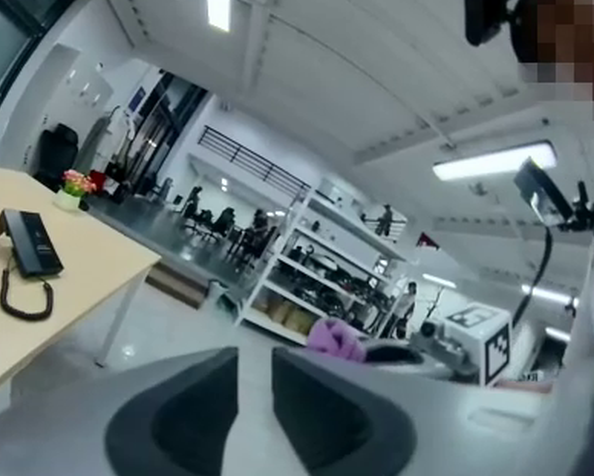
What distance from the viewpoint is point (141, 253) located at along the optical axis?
884mm

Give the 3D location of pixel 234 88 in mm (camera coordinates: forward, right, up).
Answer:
(2743, -767, 2055)

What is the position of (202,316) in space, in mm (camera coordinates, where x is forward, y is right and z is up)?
(2278, -997, -858)

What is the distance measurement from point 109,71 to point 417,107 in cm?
375.4

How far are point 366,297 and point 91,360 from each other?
2.974 m

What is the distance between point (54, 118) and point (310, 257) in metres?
3.295

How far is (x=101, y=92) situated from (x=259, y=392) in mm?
3495

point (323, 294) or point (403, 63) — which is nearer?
point (403, 63)

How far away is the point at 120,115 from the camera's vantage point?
2.579 meters

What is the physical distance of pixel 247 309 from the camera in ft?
8.388

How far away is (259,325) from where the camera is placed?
8.799 ft

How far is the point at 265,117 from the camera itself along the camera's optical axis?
2.970m

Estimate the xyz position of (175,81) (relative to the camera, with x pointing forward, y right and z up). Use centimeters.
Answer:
(427.3, -266.1, 369.6)

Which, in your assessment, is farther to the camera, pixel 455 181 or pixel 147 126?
pixel 147 126

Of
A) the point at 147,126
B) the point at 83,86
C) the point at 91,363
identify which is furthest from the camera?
the point at 147,126

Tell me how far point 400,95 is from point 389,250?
1.950m

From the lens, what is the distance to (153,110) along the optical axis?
401.4 cm

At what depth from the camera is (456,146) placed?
1.871m

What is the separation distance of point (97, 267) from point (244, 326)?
227.9cm

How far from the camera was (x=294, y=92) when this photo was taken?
8.413 feet

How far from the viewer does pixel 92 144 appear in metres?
2.282

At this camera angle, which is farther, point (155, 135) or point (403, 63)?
point (155, 135)

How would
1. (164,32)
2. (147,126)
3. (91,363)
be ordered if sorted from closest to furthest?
(91,363), (164,32), (147,126)
